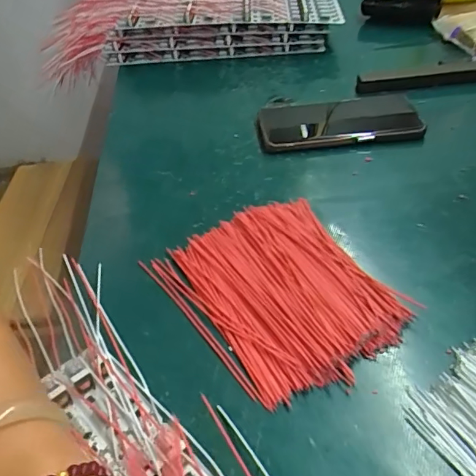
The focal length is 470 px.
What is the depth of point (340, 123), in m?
0.493
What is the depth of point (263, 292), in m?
0.327
